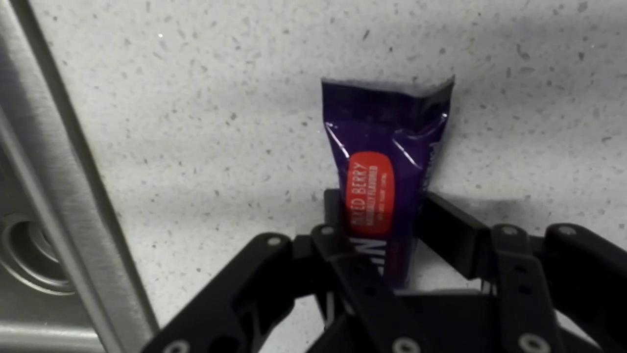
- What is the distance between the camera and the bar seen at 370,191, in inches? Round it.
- about 5 in
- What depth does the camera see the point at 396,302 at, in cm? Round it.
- about 8 cm
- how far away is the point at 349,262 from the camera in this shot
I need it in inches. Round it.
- about 4 in
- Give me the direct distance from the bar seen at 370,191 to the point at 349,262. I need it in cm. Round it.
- about 5 cm
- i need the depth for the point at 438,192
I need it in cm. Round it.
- about 16 cm
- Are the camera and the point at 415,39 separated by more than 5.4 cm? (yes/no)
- yes
